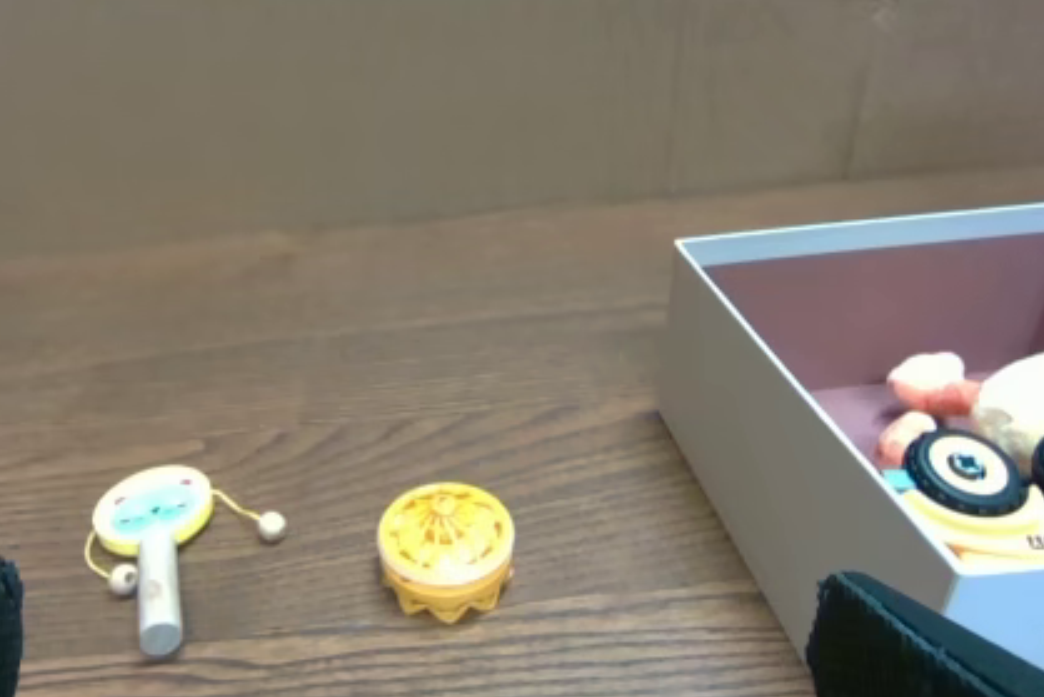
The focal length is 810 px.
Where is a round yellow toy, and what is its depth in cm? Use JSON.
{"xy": [445, 535], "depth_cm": 30.5}
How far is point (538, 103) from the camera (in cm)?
58.5
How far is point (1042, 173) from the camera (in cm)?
62.3
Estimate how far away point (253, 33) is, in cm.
54.7
